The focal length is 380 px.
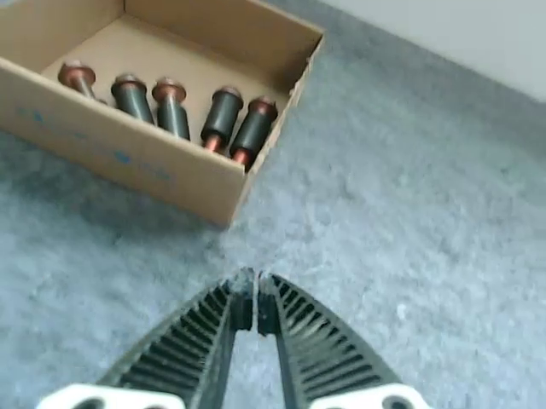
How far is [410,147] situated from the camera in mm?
296

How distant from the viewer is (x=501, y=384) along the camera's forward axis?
0.20 metres

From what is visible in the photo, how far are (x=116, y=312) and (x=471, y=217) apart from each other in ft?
0.76

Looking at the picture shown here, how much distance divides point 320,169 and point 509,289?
0.14 m

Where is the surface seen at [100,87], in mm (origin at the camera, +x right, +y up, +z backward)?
(-115, 74, -244)

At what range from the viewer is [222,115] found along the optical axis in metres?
0.23

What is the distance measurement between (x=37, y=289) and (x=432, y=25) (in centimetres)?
39.7

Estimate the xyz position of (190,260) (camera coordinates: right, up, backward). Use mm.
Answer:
(-46, -28, -195)

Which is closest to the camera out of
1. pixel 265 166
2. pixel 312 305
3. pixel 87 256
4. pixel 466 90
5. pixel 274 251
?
pixel 312 305

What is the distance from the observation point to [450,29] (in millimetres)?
380

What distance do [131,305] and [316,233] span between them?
4.17 inches

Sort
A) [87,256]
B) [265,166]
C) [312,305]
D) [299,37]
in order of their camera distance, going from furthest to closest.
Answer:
[299,37]
[265,166]
[87,256]
[312,305]

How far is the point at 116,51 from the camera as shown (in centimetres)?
26.7

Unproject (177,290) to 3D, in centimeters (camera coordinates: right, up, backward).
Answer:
(-5.0, -4.1, -18.4)

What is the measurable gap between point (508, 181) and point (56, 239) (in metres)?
0.31

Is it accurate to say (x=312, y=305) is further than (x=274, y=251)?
No

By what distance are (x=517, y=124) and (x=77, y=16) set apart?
0.37 m

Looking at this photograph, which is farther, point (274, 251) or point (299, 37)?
point (299, 37)

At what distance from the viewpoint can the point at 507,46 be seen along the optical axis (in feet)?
1.22

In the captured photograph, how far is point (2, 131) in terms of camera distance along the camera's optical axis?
20.4 cm

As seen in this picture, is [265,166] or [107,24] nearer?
[265,166]

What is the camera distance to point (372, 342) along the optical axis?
196 mm

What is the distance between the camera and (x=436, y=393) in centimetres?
19.0
